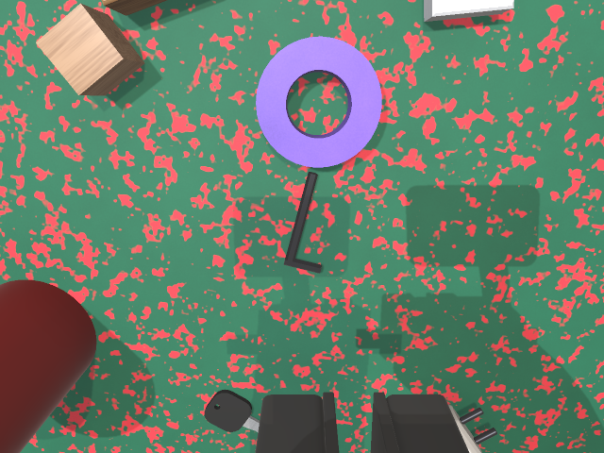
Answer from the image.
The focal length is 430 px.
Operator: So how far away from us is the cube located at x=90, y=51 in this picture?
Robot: ~7.5 in.
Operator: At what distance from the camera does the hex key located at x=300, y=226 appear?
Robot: ~9.4 in.
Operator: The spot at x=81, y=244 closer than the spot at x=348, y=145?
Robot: Nope.
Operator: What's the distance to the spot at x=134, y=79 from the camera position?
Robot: ~8.7 in.
